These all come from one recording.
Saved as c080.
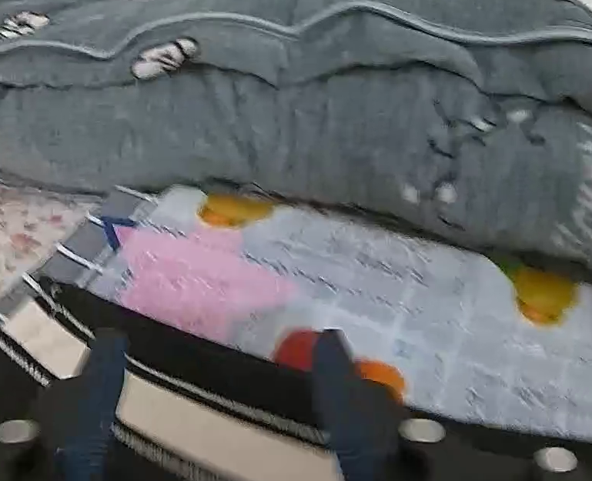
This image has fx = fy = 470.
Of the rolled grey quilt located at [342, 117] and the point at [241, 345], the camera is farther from the rolled grey quilt located at [342, 117].
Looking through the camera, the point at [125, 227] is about 353 mm away.
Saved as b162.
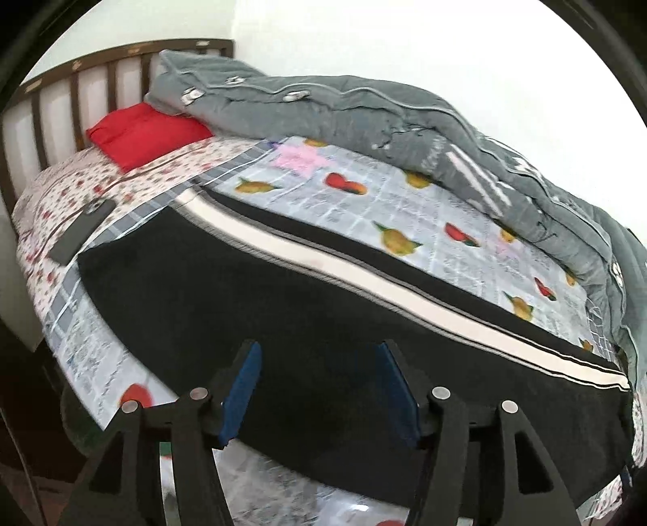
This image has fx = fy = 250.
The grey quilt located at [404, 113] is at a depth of 468 mm.
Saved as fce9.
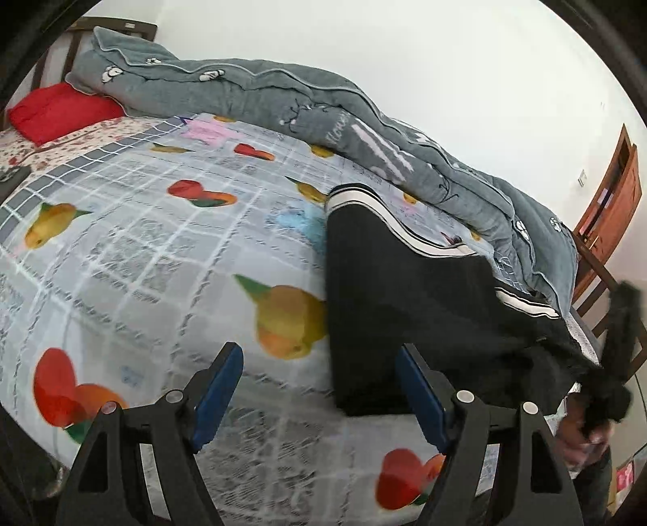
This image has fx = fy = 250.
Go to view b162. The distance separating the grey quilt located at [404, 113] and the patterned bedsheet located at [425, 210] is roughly 262 mm.
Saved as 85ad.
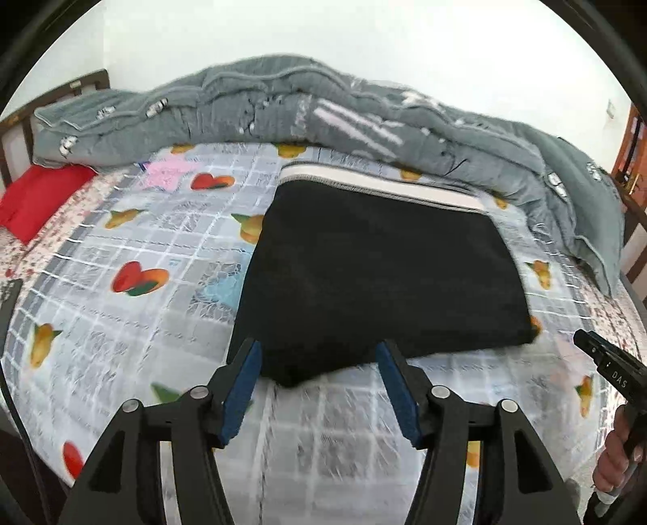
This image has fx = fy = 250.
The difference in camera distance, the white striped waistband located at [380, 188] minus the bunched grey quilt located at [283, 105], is -86 mm.
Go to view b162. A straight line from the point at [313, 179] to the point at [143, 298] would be 358 mm long.
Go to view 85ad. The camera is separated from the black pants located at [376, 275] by 227 mm.
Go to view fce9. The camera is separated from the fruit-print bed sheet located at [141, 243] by 159 mm.
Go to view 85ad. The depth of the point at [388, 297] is 213 mm.
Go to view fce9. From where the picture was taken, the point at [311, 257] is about 233 mm away.
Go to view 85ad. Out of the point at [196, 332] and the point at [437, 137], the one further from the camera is the point at [437, 137].
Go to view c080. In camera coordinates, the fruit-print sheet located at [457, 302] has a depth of 310 mm.
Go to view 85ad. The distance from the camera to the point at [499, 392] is 185 mm.
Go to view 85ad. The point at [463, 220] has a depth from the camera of 294 mm.
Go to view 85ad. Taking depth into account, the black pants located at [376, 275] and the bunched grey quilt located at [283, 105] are 403 mm apart.
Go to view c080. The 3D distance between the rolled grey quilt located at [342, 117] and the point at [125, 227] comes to 192 mm.
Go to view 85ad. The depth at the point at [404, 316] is 206 mm.
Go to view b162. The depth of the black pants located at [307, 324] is 215 mm.
